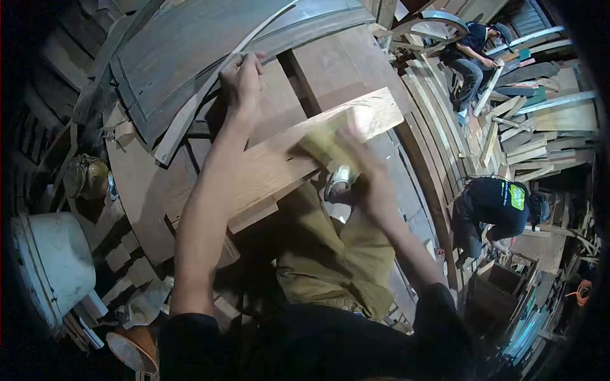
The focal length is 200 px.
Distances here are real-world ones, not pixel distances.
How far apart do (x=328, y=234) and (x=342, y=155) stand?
0.932ft

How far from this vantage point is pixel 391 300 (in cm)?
44.8

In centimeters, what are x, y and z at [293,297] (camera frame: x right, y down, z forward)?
(-3.8, 26.1, 41.7)

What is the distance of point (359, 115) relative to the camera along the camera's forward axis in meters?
0.315

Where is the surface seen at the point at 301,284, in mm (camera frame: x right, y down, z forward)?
(-19, 227, 427)

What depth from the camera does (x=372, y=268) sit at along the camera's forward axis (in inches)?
18.41

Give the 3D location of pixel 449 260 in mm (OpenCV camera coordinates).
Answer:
(1210, 618, 1291)

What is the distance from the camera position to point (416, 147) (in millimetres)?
1060

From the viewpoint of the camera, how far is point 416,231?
1.224m

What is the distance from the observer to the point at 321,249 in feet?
1.556

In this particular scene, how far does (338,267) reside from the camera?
1.481 ft

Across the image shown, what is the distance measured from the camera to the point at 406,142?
1085 millimetres

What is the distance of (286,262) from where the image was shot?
0.454 meters
